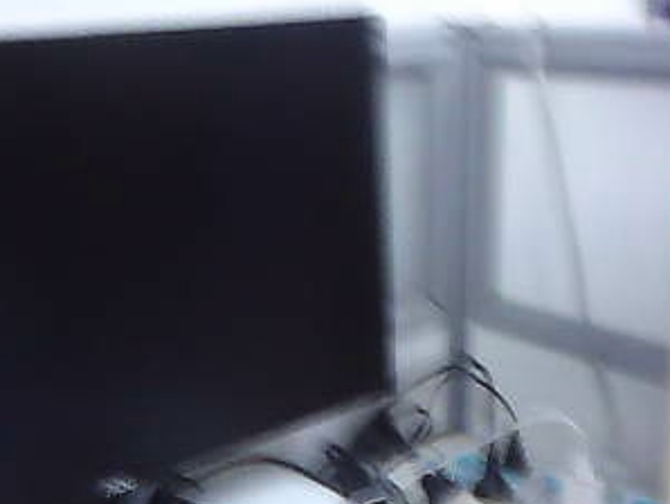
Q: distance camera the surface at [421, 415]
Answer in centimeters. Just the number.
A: 103.3
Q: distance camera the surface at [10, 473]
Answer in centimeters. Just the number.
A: 66.5
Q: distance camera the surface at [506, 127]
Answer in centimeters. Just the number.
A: 103.1
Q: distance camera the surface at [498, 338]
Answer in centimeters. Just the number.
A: 107.9
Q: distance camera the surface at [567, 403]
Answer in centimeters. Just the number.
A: 103.1
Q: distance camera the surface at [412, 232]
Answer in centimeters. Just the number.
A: 108.0
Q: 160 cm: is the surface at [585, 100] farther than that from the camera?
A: No
